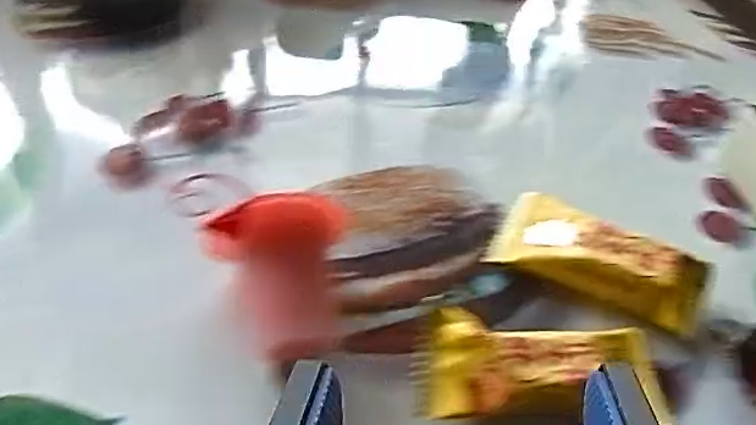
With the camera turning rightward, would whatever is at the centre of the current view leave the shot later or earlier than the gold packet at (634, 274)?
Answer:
earlier
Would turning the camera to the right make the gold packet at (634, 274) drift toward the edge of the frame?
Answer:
no
